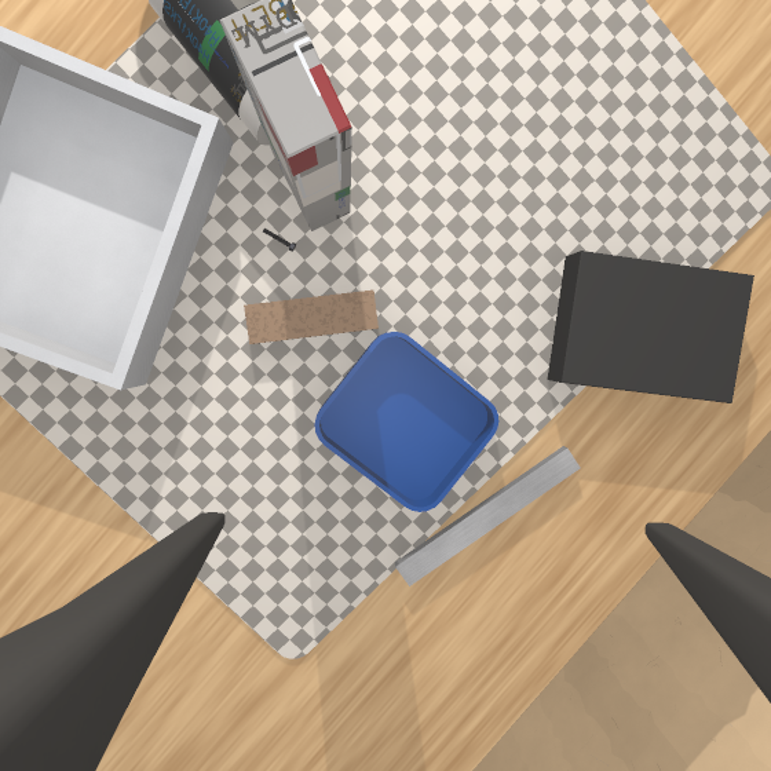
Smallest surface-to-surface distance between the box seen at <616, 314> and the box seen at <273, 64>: 5.4 inches
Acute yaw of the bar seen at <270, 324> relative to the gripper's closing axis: 8°
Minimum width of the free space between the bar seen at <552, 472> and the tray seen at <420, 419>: 0.8 inches
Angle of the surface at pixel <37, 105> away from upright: 90°
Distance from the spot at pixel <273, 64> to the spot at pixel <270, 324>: 6.1 inches
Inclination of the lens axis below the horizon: 84°
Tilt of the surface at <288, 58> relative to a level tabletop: 0°
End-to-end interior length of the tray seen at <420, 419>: 3.4 inches
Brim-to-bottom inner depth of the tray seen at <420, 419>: 0.6 inches
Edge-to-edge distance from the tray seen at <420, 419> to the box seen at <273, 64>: 2.9 inches
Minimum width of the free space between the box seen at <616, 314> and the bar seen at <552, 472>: 1.6 inches
